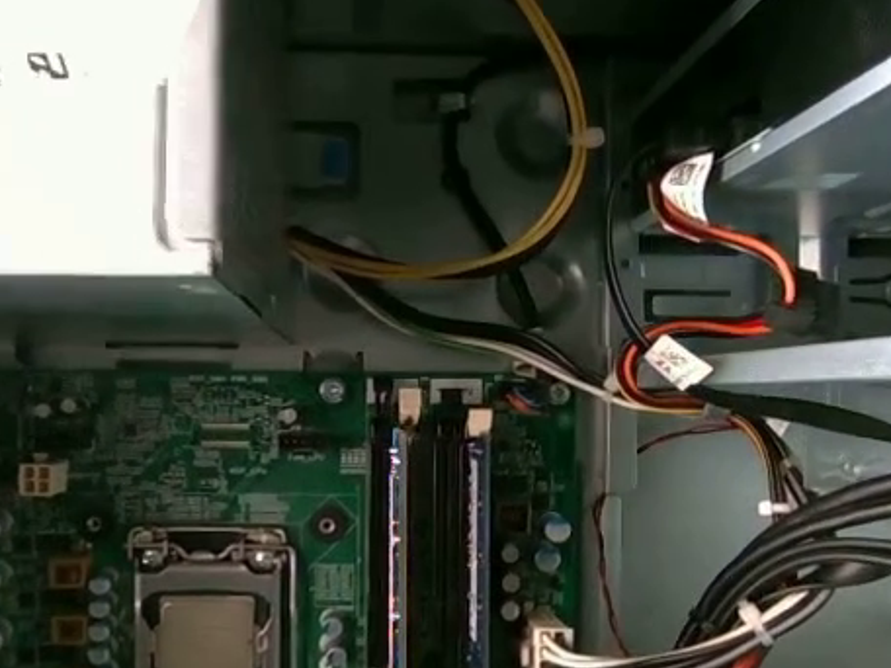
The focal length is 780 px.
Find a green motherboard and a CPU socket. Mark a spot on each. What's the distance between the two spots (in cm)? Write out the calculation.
Green motherboard: pixel (114, 571), depth ≈ 24.7 cm
CPU socket: pixel (213, 586), depth ≈ 24.4 cm
Gap across the image ≈ 3.3 cm
Depth gap = 24.7 − 24.4 = 0.3 cm
Total distance = √(gap across the image² + depth gap²) = √(3.3² + 0.3²) = 3.3 cm
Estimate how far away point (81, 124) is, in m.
0.107
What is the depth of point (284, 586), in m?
0.247
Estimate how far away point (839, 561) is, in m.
0.188
